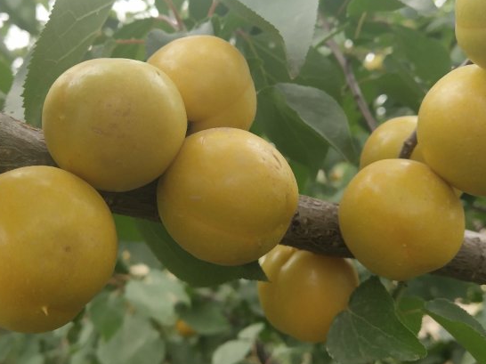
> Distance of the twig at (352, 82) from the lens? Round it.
14 inches
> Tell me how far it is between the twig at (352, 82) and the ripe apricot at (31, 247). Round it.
8 inches
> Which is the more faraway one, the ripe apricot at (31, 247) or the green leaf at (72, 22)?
The green leaf
